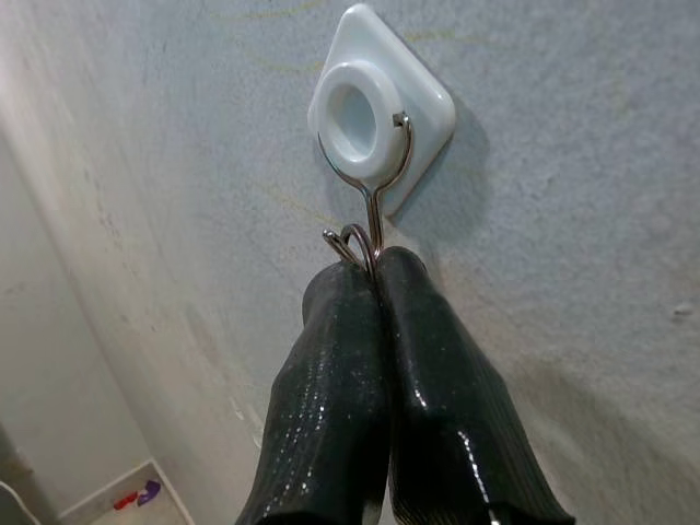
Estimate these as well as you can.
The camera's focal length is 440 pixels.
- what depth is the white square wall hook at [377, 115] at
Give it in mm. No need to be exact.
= 109
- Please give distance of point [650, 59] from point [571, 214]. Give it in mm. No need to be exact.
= 30
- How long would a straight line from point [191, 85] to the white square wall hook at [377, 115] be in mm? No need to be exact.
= 131
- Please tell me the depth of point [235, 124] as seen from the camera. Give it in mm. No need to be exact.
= 184
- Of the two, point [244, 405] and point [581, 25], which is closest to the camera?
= point [581, 25]
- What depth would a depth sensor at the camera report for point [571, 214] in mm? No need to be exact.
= 89
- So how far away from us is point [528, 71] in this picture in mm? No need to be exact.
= 85
